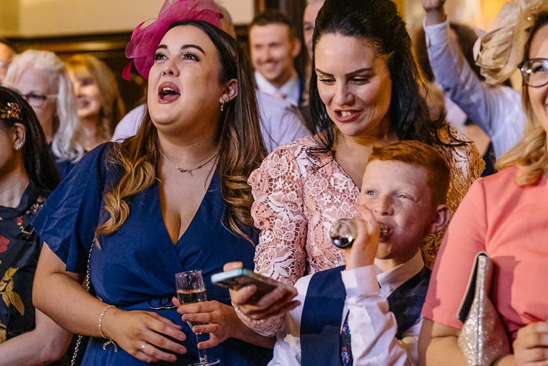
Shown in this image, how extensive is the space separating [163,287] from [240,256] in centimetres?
19

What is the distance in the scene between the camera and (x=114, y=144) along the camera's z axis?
2796 mm

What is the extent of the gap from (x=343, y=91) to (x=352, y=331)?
53cm

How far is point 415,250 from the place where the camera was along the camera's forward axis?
2242 millimetres

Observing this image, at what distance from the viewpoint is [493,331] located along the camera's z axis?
6.26 feet

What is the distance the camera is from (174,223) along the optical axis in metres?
2.64

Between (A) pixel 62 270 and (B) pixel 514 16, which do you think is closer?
(B) pixel 514 16

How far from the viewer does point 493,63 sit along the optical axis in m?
2.08

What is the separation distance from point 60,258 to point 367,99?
0.93 m

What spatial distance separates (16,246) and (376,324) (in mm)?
1422

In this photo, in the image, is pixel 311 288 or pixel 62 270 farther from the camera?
pixel 62 270

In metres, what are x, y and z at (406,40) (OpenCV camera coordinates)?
(0.29, -0.31, 2.43)

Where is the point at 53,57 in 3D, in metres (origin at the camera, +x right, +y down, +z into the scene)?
(-0.89, -0.50, 4.39)

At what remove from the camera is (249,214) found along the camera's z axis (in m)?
2.61

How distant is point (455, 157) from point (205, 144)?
0.64 metres

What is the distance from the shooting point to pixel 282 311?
2.18 meters

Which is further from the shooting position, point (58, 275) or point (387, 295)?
point (58, 275)

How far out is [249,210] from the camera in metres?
2.62

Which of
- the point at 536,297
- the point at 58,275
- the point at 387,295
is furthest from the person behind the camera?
the point at 58,275

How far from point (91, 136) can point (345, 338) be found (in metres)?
2.81

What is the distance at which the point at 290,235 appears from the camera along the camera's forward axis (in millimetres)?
2303

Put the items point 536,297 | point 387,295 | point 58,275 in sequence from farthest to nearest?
point 58,275
point 387,295
point 536,297

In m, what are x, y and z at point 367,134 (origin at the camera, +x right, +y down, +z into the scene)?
(0.20, -0.10, 2.36)
